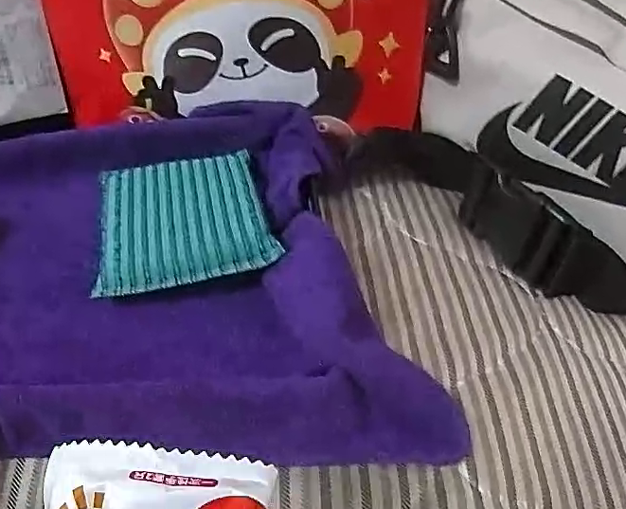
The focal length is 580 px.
[request] depth from camera for pixel (341, 463)
Roughly is fine.
[reply] roughly 219 mm
[request] Along the viewing direction, how far away is pixel (353, 429)? Roughly is fine.
[reply] roughly 215 mm
[request] For pixel (366, 488) and pixel (522, 338), whose distance to the camera is larger?
[reply] pixel (522, 338)
[request] Find the depth of pixel (80, 390). Roughly is fine.
[reply] roughly 197 mm
[request] Range to pixel (619, 192)? Roughly is fine.
[reply] roughly 286 mm
[request] Estimate how far from the lens pixel (328, 481) is. Roughly is fine.
[reply] roughly 213 mm
[request] Give an estimate of the distance between pixel (328, 481) and pixel (341, 463). Roughly is fine.
[reply] roughly 9 mm
